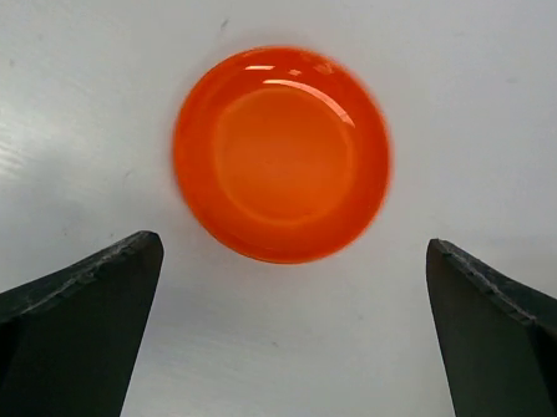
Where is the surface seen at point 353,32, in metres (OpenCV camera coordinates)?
(0.061, -0.144, 0.393)

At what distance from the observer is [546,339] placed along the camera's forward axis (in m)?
0.073

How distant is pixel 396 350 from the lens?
0.422 m

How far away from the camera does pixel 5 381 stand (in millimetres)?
81

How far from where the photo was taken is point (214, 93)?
0.339 meters

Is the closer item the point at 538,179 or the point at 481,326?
the point at 481,326

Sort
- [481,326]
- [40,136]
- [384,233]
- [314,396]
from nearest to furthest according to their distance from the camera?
1. [481,326]
2. [40,136]
3. [314,396]
4. [384,233]

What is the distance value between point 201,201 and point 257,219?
45 mm

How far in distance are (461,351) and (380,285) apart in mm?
305

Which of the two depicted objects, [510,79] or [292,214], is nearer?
[292,214]

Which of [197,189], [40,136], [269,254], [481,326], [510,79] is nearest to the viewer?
[481,326]

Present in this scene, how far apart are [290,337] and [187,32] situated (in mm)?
235

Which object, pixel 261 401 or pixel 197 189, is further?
pixel 261 401

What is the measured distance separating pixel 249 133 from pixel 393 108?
0.138 m

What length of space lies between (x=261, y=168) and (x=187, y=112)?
0.213ft

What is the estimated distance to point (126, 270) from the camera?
0.129m

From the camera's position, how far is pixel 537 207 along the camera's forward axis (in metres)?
0.499

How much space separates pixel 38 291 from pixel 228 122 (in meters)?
0.255

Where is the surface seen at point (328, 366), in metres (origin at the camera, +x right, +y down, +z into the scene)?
(0.040, 0.126, 0.392)

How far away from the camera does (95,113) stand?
0.313 meters

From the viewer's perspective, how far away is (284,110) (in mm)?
362

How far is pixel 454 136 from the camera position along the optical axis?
17.53 inches

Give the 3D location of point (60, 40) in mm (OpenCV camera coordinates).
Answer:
(-133, -103, 303)
